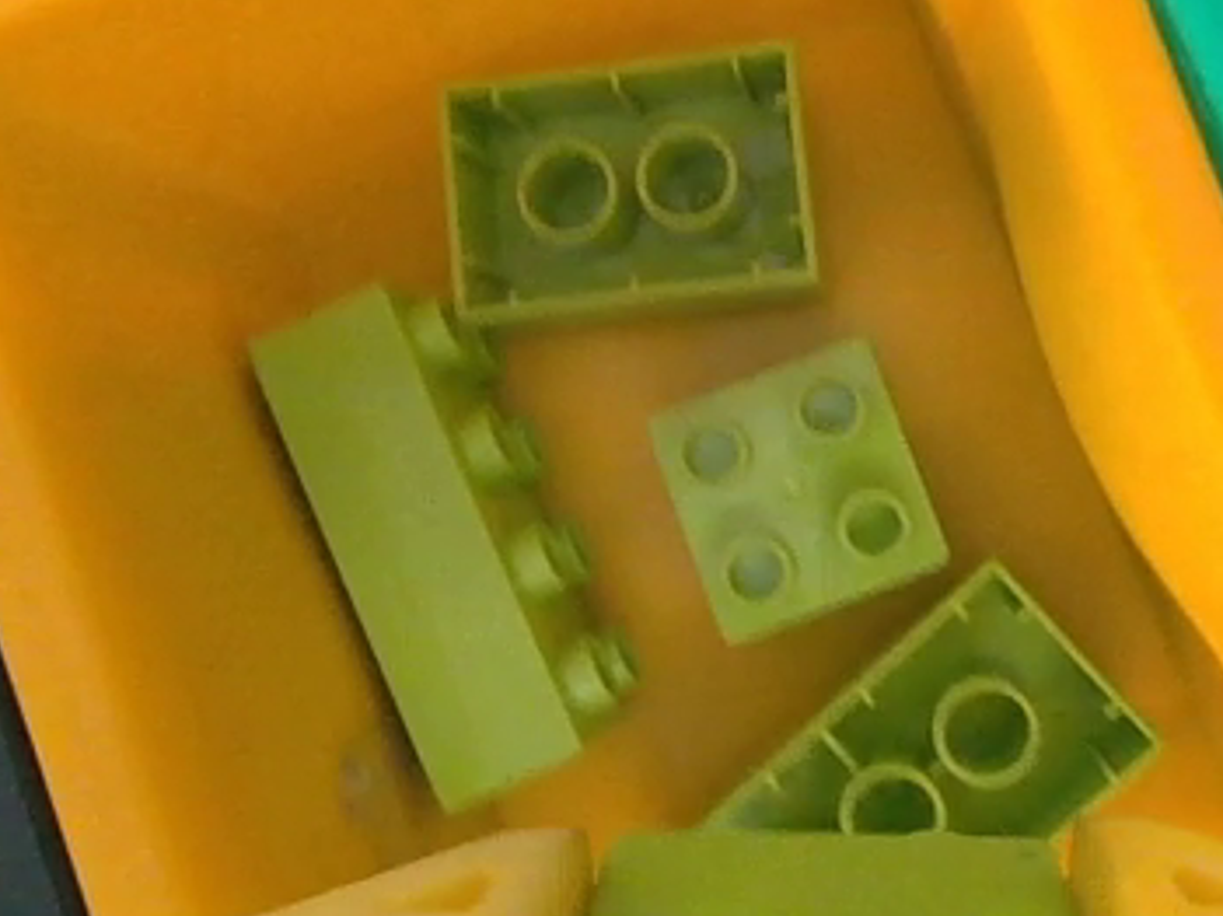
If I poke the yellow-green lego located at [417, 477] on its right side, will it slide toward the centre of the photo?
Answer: no
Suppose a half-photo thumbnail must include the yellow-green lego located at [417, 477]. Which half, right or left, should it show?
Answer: left
